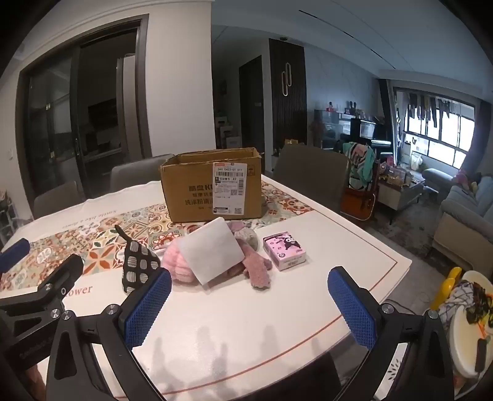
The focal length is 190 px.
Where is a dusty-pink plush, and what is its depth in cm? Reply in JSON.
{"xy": [257, 271], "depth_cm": 27.5}
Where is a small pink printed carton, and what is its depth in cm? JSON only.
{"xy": [285, 251], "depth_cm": 30.9}
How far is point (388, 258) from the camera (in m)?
0.30
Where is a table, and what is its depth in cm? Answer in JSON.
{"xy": [277, 315], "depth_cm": 23.1}
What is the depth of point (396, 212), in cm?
182.0
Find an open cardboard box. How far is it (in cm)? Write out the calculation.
Location: (213, 187)
Edge pixels: (162, 188), (261, 182)
Size in pixels = √((261 − 162)² + (188 − 182)²) = 99 px
Real size ≈ 22.7 cm
Distance from the camera = focal length × real size / size in pixels = 190 × 22.7 / 99 = 43.6 cm
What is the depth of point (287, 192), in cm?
60.4
